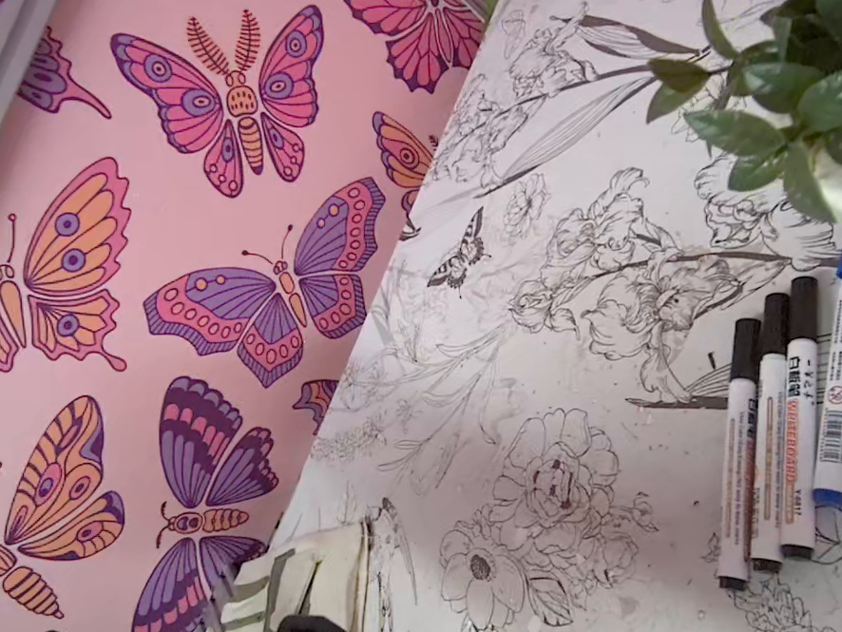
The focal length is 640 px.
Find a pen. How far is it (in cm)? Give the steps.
Position in the image: (742, 390)
Edges: (732, 588), (745, 318)
Apparent span = sqrt((745 - 732)^2 + (588 - 318)^2) = 270 px
Real span ≈ 13.5 cm
Depth = focal length * real span / apparent span = 640 * 13.5 / 270 = 32.0 cm
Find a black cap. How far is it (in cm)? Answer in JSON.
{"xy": [748, 327], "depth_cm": 35.4}
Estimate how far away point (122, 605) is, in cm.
73.1
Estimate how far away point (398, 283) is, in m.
0.693
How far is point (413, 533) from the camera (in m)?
0.533
